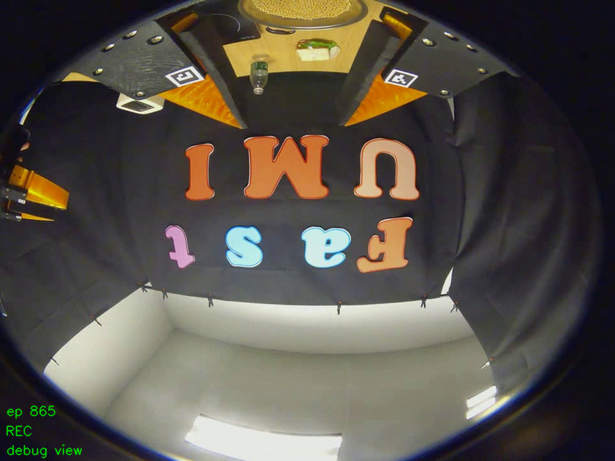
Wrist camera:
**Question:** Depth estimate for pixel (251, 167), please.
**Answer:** 73.9 centimeters.

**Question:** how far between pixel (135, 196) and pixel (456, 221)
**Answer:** 140.4 centimeters.

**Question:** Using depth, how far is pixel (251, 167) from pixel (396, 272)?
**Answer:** 84.5 centimeters.

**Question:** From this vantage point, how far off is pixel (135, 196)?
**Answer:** 64.8 centimeters.

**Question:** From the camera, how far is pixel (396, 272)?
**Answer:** 91.3 centimeters.

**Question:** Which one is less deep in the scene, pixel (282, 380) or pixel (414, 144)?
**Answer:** Pixel (414, 144).

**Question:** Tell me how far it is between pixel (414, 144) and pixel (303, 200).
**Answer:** 55.3 centimeters.

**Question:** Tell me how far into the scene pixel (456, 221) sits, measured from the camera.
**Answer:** 72.4 centimeters.

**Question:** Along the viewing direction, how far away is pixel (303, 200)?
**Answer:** 79.4 centimeters.

